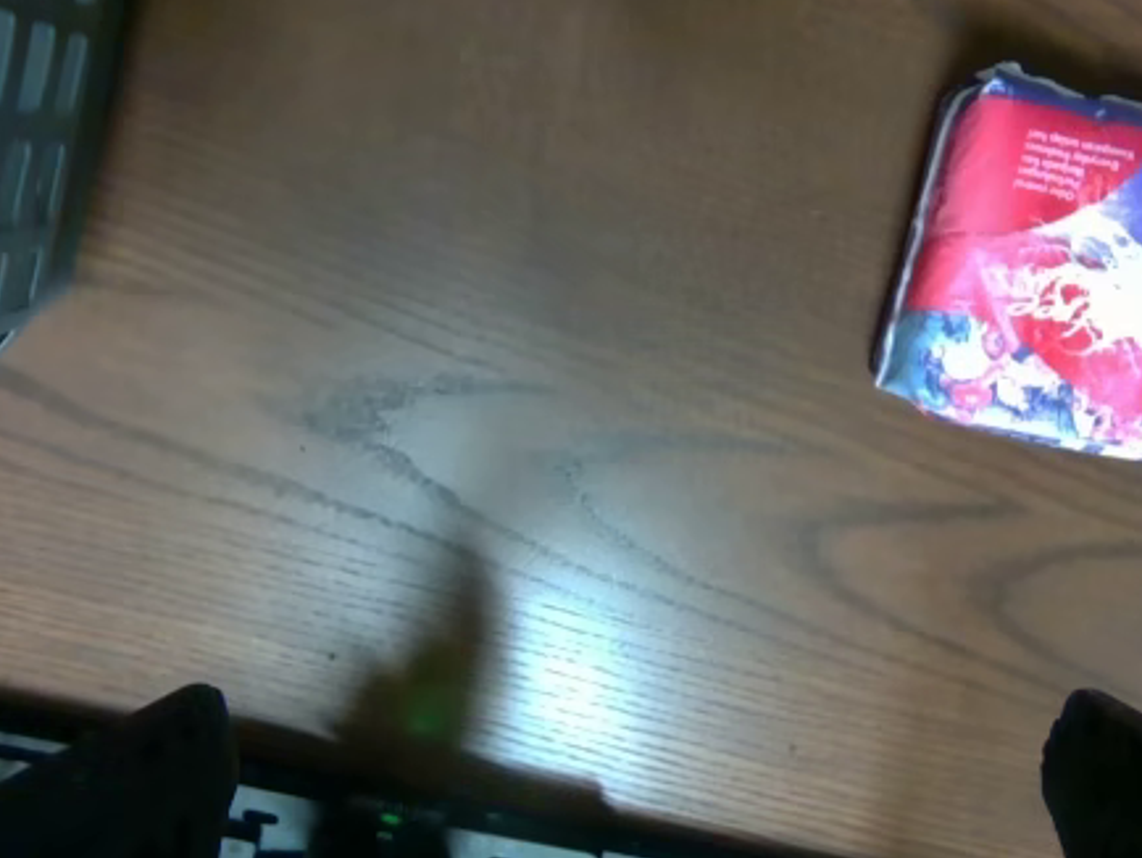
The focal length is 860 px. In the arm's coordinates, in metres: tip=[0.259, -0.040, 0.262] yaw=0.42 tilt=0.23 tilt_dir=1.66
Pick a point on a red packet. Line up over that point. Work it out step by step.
Red packet: pixel (1095, 272)
Spot straight below the gripper: (582, 361)
Offset right in the picture ~ 0.183 m
Offset up in the picture ~ 0.040 m
Picture right, in the arm's axes = (cos(yaw), sin(yaw)) = (cos(0.42), sin(0.42)) = (0.913, 0.408)
Picture up, in the arm's axes = (-sin(yaw), cos(yaw)) = (-0.408, 0.913)
Move = offset right * picture right + offset up * picture up = 0.183 * (0.913, 0.408) + 0.040 * (-0.408, 0.913) = (0.151, 0.111) m
Target = tip + move = (0.259, -0.040) + (0.151, 0.111) = (0.410, 0.071) m
Length of the move = sqrt(0.151**2 + 0.111**2) = 0.187 m
Lined up already (within 0.02 m)? 0.187 >= 0.02, so no
